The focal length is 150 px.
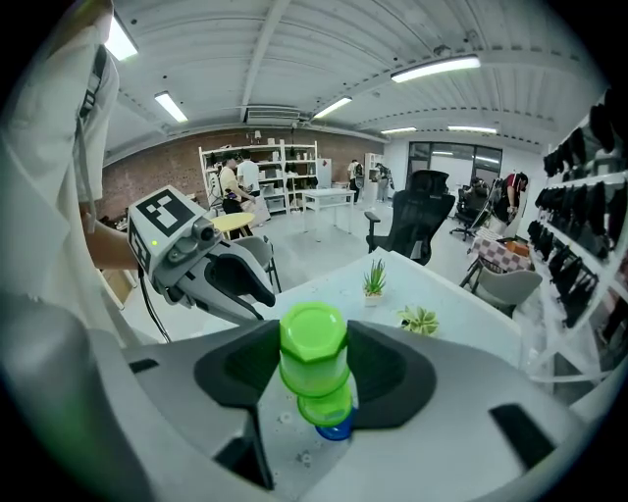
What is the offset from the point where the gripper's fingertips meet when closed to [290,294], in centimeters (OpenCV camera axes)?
(-6.4, 8.7, 33.3)

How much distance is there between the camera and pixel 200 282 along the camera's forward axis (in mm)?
135

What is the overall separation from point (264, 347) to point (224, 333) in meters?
0.025

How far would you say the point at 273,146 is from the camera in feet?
10.379

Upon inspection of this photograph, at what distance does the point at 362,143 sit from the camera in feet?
15.035

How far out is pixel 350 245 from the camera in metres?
2.333

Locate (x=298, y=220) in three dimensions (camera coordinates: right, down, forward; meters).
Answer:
(-0.370, -0.701, 3.514)

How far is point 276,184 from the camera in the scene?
3.771 m

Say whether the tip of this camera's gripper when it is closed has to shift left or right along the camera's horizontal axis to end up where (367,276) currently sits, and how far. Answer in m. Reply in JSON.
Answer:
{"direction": "right", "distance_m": 0.192}

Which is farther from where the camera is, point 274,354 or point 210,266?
point 210,266

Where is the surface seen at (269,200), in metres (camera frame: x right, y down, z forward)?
(-1.180, -1.284, 3.703)

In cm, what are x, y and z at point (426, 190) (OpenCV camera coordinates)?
(71.7, -37.3, 77.3)

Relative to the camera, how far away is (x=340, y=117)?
3481 mm

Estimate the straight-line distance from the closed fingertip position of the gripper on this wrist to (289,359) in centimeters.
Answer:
3.2

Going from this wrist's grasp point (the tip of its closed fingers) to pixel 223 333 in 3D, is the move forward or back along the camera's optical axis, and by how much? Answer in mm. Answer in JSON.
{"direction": "back", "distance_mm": 42}

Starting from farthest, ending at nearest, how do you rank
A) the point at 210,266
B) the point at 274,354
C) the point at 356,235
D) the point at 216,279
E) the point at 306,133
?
1. the point at 306,133
2. the point at 356,235
3. the point at 216,279
4. the point at 210,266
5. the point at 274,354

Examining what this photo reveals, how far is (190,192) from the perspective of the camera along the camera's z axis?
309.0cm

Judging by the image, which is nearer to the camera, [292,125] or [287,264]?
[287,264]

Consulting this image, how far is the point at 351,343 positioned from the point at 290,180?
13.887ft

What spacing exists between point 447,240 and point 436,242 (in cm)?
37.7

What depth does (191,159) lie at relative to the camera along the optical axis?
9.241 ft

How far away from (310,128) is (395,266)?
15.297 feet

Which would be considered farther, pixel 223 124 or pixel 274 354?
pixel 223 124

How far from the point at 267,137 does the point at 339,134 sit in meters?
2.330

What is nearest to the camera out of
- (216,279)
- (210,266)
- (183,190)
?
(210,266)

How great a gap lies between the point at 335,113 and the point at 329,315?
16.326ft

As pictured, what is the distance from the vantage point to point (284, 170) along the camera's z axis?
11.705 ft
